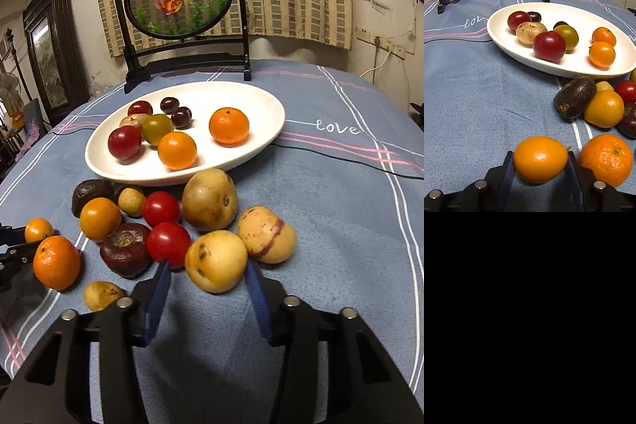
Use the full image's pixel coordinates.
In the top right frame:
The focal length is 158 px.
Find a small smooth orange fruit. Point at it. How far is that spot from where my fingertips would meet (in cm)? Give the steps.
Where the fingertips would meet: pixel (539, 155), depth ≈ 13.1 cm
Small smooth orange fruit: pixel (541, 162), depth ≈ 9.8 cm
Ahead = object depth − fingertip depth = 9.8 − 13.1 = -3.3 cm
Right of the fingertips ≈ 0.1 cm
Down from the fingertips ≈ -0.4 cm
Straight-line distance = √(ahead² + right² + down²) = √((-3.3)² + 0.1² + (-0.4)²) = 3.3 cm
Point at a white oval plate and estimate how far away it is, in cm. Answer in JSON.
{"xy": [565, 72], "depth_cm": 16.2}
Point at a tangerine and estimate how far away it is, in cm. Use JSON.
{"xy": [606, 159], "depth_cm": 10.0}
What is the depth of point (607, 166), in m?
0.099
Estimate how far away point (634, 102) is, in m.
0.169
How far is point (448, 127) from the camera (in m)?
0.134
